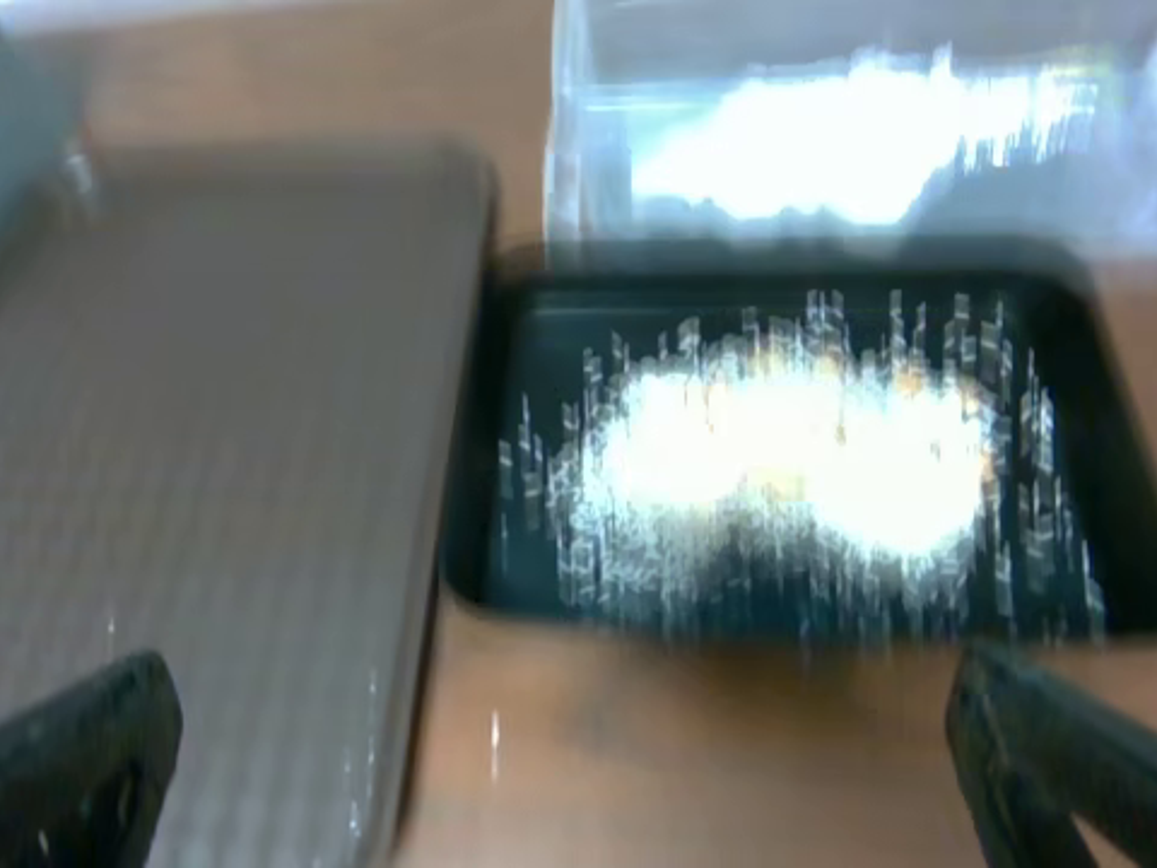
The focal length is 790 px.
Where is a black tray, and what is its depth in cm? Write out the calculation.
Position in the image: (743, 577)
Opposite edges: (455, 445), (1137, 440)
Span in the image = √((1137 − 455)² + (445 − 440)²) = 682 px
Physical span ≈ 28.0 cm
Distance = focal length × physical span ÷ span in the image = 790 × 28.0 ÷ 682 = 32.4 cm
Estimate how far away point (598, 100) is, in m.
0.459
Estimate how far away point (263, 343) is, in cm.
41.5
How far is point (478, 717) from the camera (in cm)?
31.3
